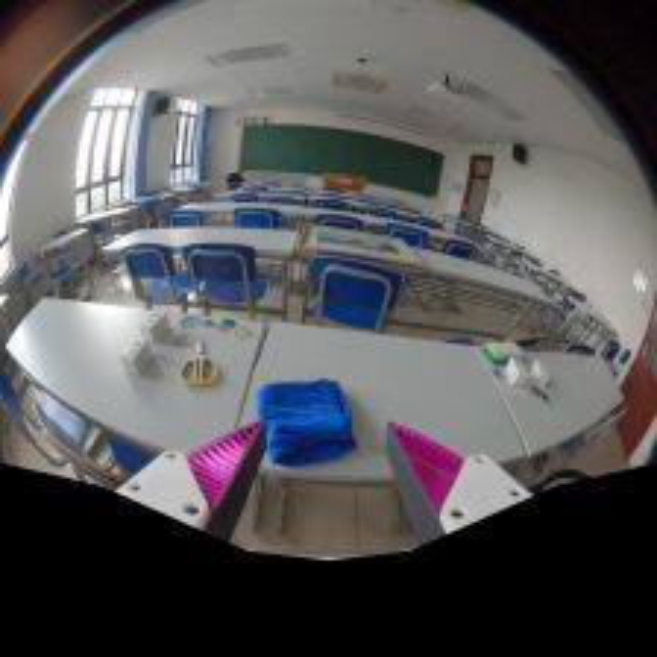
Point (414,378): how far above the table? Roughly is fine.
about 0 mm

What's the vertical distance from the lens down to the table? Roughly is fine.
about 384 mm

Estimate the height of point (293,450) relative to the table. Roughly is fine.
about 22 mm

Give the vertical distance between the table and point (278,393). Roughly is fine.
about 30 mm

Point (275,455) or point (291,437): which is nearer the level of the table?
point (275,455)

